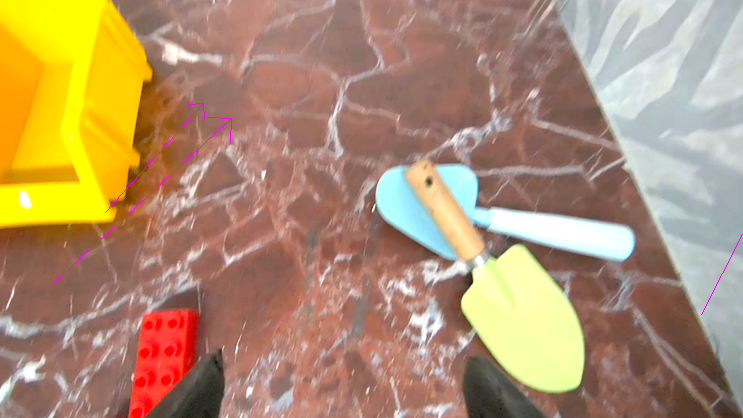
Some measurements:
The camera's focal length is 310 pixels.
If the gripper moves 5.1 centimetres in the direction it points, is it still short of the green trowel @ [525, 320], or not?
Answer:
Yep
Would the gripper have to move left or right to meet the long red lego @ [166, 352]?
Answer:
Left
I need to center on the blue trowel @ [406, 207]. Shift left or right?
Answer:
Right
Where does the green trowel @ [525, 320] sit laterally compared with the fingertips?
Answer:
Right: 14.5 centimetres
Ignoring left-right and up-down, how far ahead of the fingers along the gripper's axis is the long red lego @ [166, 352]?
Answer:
8.1 centimetres
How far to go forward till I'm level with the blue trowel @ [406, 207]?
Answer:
15.5 centimetres
